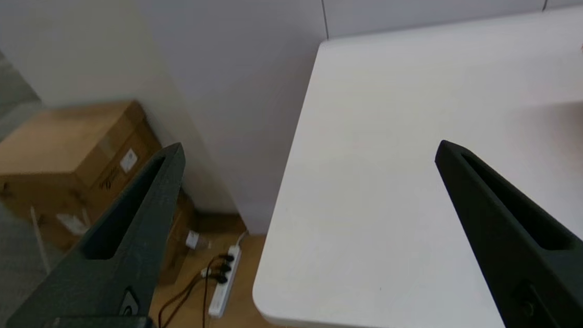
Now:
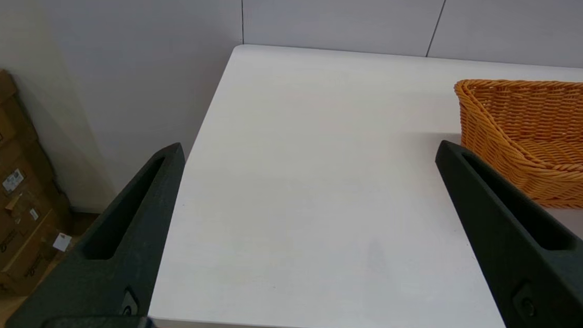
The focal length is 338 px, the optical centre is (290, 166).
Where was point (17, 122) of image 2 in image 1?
[148, 142]
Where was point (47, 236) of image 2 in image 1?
[180, 235]
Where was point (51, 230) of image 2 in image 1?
[183, 229]
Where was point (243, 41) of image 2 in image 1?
[327, 36]
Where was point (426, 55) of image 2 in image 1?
[543, 8]
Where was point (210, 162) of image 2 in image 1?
[306, 165]
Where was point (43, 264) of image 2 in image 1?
[180, 258]
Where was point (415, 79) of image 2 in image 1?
[529, 41]
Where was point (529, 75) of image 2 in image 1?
out of view
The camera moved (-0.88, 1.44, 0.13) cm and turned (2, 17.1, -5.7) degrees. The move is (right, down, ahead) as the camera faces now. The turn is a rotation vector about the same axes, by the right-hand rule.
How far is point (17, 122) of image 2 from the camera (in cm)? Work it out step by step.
Match in image 1: (148, 142)
Lens distortion: small
With the camera's turn undone = (148, 142) rotated by (-2, -17.1, 5.7) degrees = (12, 128)
Disparity in y = 128 - 122 = 6 px, too small to triangulate
Depth by eye ≈ 89.0 cm
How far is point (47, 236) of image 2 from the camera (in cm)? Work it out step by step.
Match in image 1: (180, 235)
Lens distortion: small
With the camera's turn undone = (180, 235) rotated by (-2, -17.1, 5.7) degrees = (42, 241)
Disparity in x = 42 - 47 = -5 px, too small to triangulate
Depth by eye ≈ 107.3 cm
